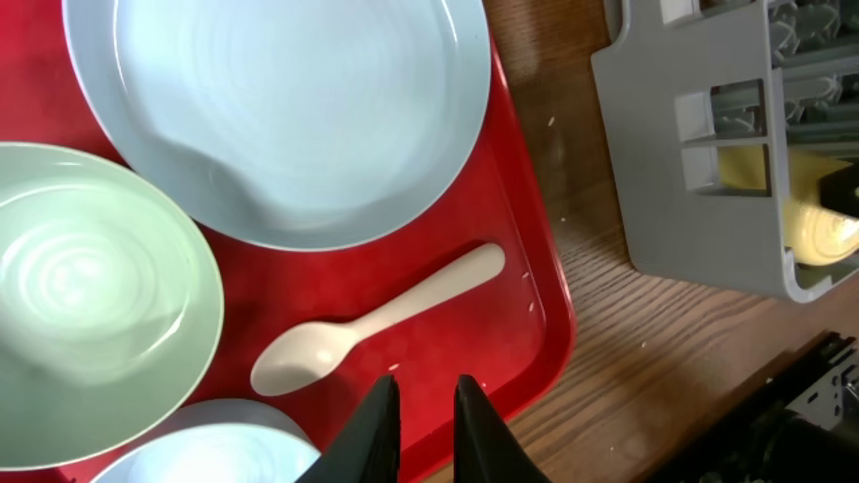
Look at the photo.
Tell me the sideways distance I'd have to cover to line up with the spoon. Answer in a sentence.

The left/right displacement of the spoon relative to the tool tip is 0.030 m to the left.

What's the camera's distance to the spoon? Answer in a sentence.

The camera's distance to the spoon comes out to 0.243 m.

